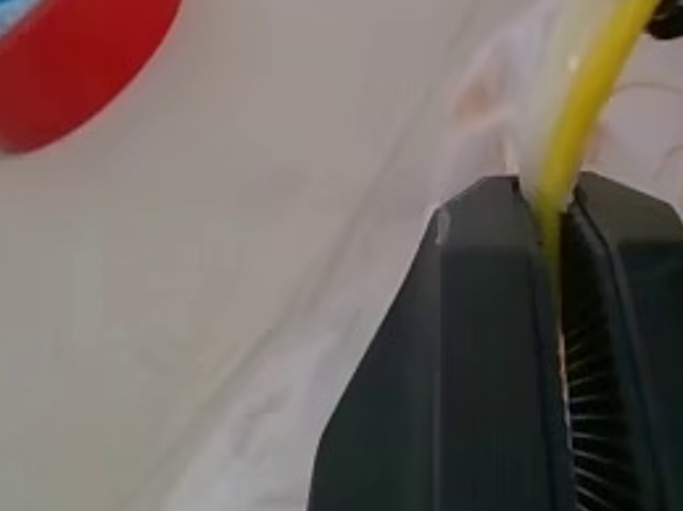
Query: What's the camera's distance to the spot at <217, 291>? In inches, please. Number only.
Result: 12.3
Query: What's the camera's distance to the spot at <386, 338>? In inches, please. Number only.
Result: 3.0
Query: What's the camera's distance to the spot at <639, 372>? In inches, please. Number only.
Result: 2.6
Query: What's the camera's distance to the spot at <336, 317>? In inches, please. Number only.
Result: 10.8
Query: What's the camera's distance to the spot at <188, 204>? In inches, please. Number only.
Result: 13.8
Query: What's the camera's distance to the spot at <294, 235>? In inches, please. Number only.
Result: 12.0
